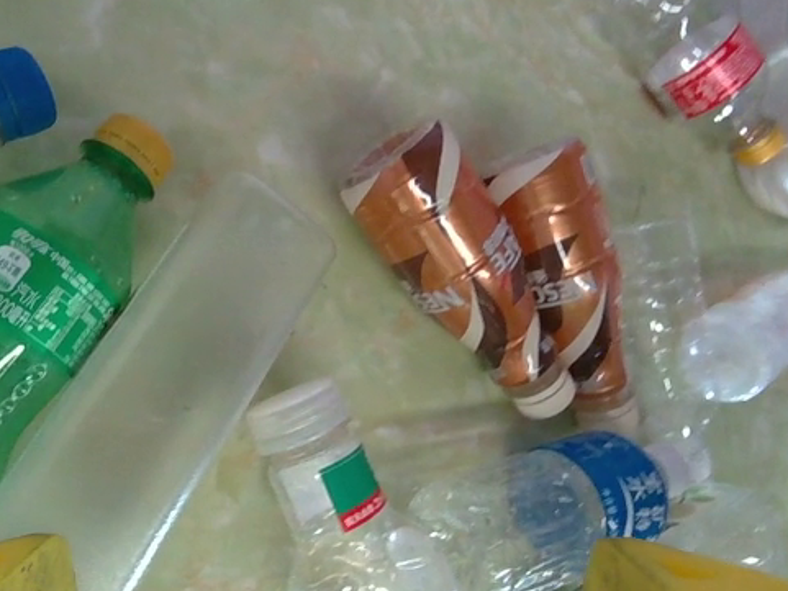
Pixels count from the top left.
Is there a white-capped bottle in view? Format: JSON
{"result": true}
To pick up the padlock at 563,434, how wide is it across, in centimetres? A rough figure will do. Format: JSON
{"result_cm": null}
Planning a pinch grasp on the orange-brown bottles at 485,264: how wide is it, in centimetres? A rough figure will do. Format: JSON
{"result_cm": 5}
